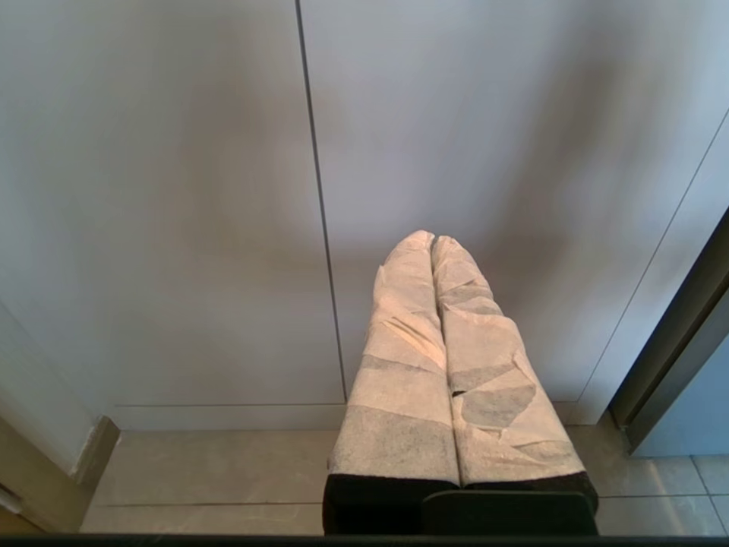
Input: How far does the camera sit from the surface at [585, 118], in centimeters?
Output: 54.5
Input: How far does the camera sit from the surface at [504, 295], in centimeters?
Output: 75.6
Input: How far does the camera sit from the surface at [715, 82], in centimeters?
Output: 51.6
Input: How far does the camera sit from the surface at [550, 362], in centimeters?
Output: 88.5
Input: How far does the camera sit from the surface at [325, 292], in centimeters?
Output: 74.7
Input: How far does the camera sit from the surface at [720, 125], in centimeters?
Output: 55.1
